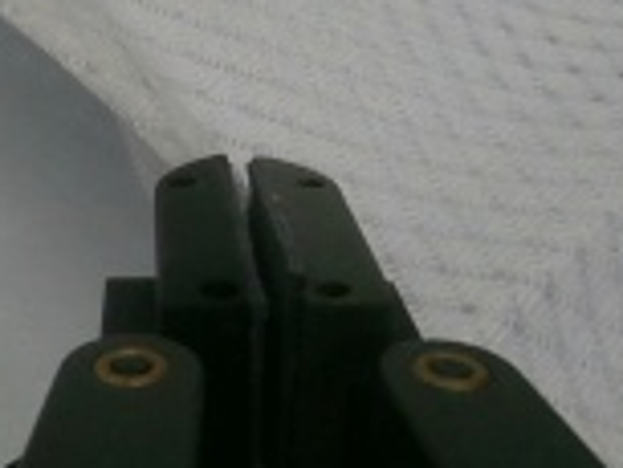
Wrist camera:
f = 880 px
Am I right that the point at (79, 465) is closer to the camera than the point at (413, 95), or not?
Yes.

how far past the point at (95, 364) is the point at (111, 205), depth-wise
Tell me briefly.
5.0 centimeters behind.

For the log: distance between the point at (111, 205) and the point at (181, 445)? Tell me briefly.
Somewhere around 6.4 centimeters.

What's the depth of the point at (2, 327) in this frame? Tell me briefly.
The camera is 11.9 centimeters from the point at (2, 327).

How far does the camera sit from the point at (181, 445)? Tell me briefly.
The point at (181, 445) sits about 6.5 centimeters away.

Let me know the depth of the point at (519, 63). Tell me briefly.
Roughly 15.7 centimeters from the viewpoint.

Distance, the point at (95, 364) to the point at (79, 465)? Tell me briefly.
approx 1.3 centimeters

